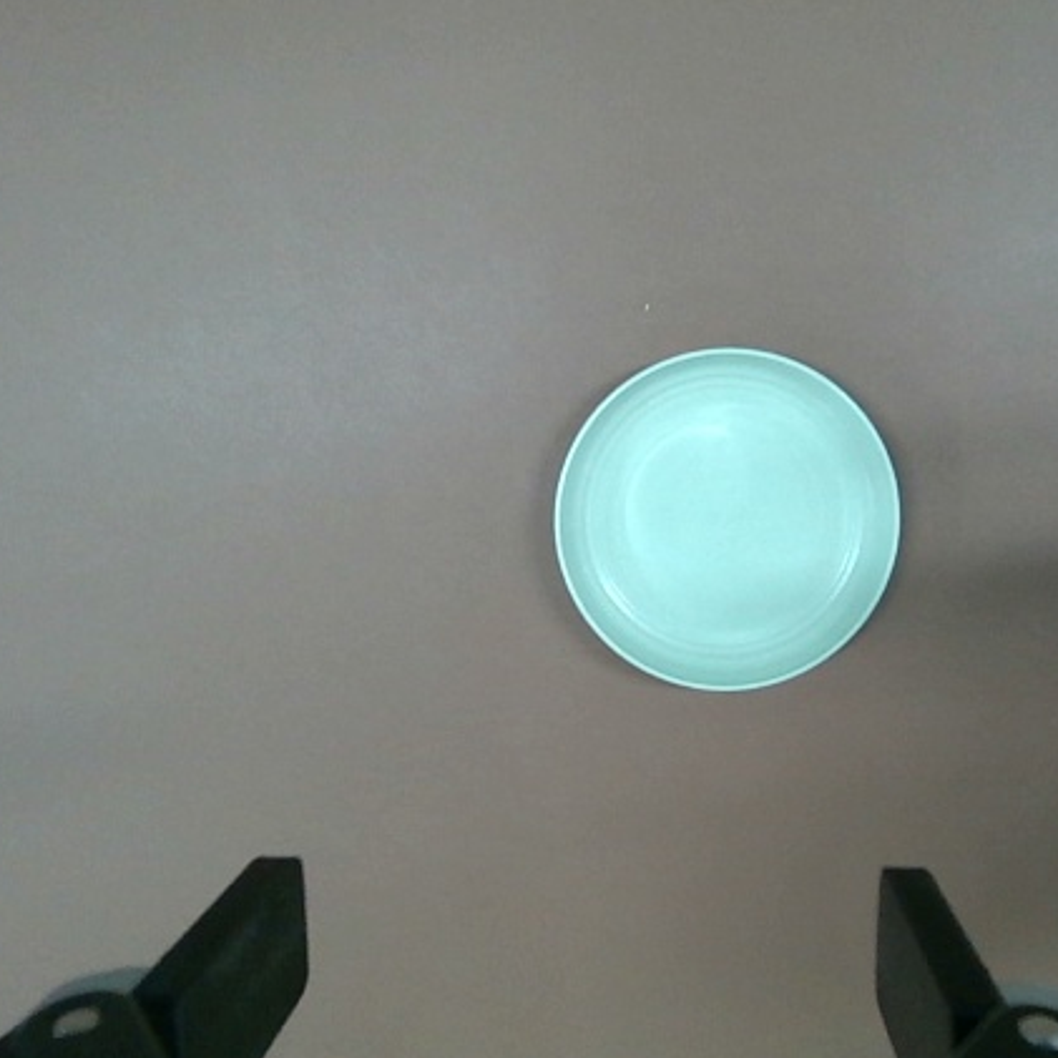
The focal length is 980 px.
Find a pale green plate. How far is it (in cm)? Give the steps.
Location: (727, 491)
Opposite edges: (556, 520), (898, 520)
Apparent size = 898 - 556 = 342 px
Actual size ~ 18.5 cm
Depth = focal length * actual size / apparent size = 980 * 18.5 / 342 = 53.0 cm
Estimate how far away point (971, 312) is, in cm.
52.4
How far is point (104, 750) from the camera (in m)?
0.575
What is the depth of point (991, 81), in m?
0.506
